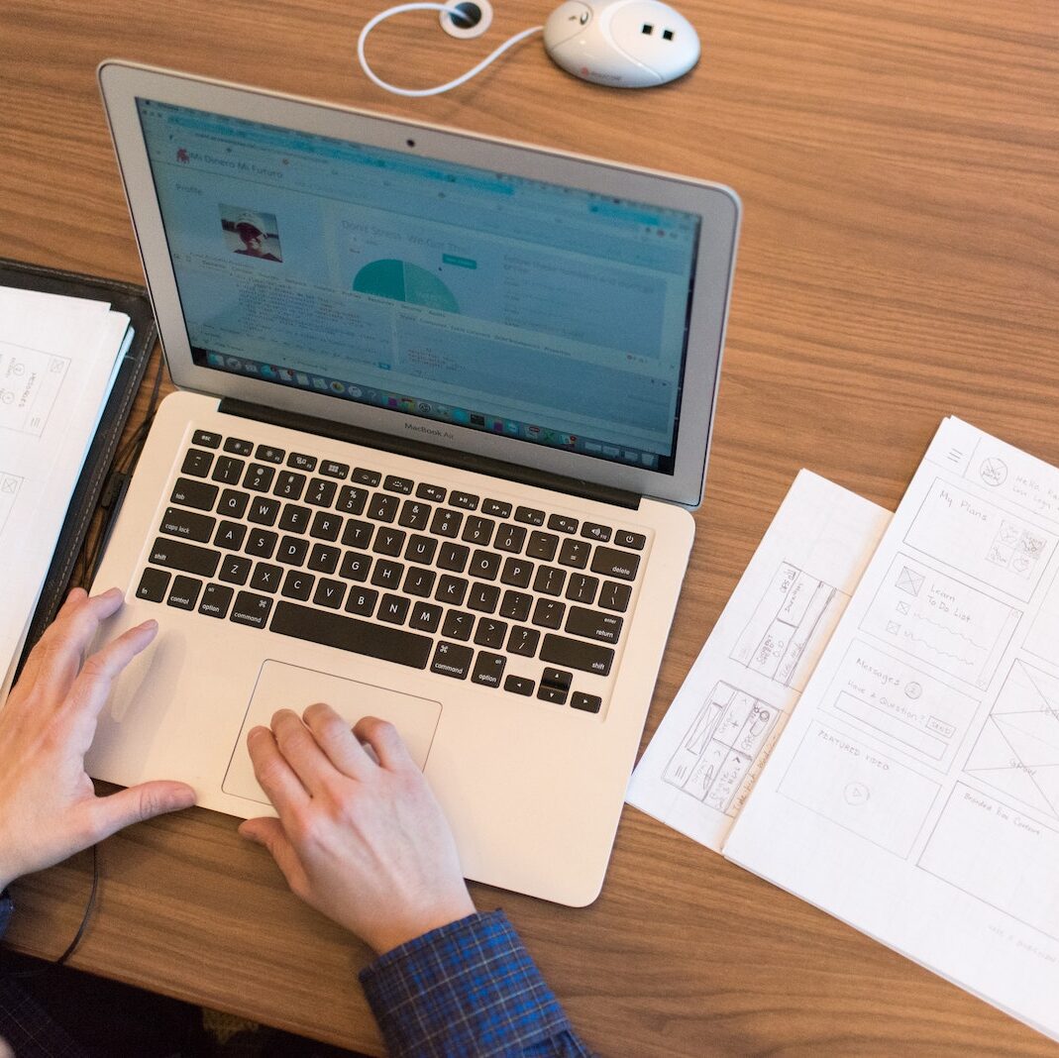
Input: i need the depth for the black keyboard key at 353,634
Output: 37.2 inches
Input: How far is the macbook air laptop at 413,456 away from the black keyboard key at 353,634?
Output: 4.5 inches
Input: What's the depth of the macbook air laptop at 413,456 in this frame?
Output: 38.7 inches
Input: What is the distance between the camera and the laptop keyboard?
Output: 37.5 inches
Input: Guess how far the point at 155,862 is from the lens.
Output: 36.2 inches
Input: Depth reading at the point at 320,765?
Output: 35.8 inches
